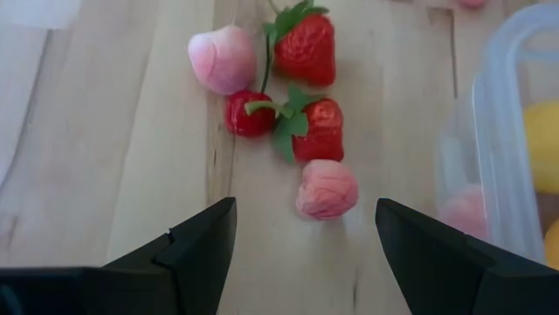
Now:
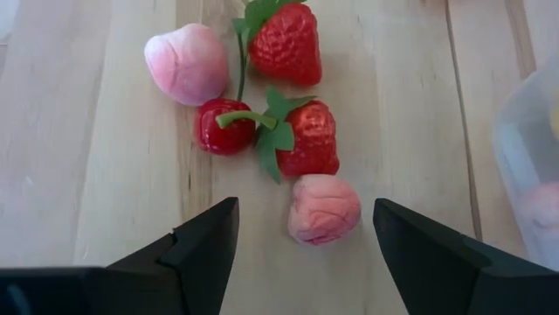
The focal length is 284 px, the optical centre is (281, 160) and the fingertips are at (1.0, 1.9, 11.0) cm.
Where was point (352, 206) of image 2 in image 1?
[351, 187]
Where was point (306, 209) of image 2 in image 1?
[312, 187]
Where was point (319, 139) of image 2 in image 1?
[328, 129]
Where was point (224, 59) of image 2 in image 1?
[253, 56]
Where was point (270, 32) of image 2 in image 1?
[295, 38]
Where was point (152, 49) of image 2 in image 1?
[196, 45]
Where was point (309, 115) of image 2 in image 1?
[322, 109]
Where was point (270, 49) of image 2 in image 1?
[293, 52]
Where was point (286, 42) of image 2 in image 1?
[307, 47]
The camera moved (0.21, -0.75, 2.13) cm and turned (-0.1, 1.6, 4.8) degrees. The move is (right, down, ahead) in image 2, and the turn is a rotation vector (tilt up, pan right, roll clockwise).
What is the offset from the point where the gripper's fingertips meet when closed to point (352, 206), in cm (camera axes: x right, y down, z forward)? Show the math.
Same point in image 1: (351, 187)
Lens distortion: small
Without the rotation = (351, 187) rotated by (0.1, -1.6, -4.8) degrees = (345, 181)
Parallax in y = 181 - 206 = -25 px
Pixels from centre = 181 - 160 = 21 px
Depth = (focal length * move down - pixels from centre * move ahead) / parallax = (284 * (-0.75) - 21 * 2.13) / (-25) = (-213 - 44.73) / (-25) = -257.73 / (-25) = 10.3 cm
Right of the camera = (x - centre x) * depth / focal length = (352 - 281) * 10.3 / 284 = 2.6 cm
Down from the camera = (y - centre y) * depth / focal length = (206 - 160) * 10.3 / 284 = 1.7 cm
Offset = (right, down, depth) - fingertips = (2.6, 1.7, 10.3) - (1.0, 1.9, 11.0) = (1.6, -0.2, -0.7) cm
Between the fingers? yes
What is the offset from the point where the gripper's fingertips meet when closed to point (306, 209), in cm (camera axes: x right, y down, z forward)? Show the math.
Same point in image 1: (312, 187)
Lens distortion: small
Without the rotation = (312, 187) rotated by (0.1, -1.6, -4.8) degrees = (306, 184)
Parallax in y = 184 - 209 = -25 px
Pixels from centre = 184 - 160 = 24 px
Depth = (focal length * move down - pixels from centre * move ahead) / parallax = (284 * (-0.75) - 24 * 2.13) / (-25) = (-213 - 51.12) / (-25) = -264.12 / (-25) = 10.6 cm
Right of the camera = (x - centre x) * depth / focal length = (306 - 281) * 10.6 / 284 = 0.9 cm
Down from the camera = (y - centre y) * depth / focal length = (209 - 160) * 10.6 / 284 = 1.8 cm
Offset = (right, down, depth) - fingertips = (0.9, 1.8, 10.6) - (1.0, 1.9, 11.0) = (-0.1, -0.1, -0.4) cm
Between the fingers? yes
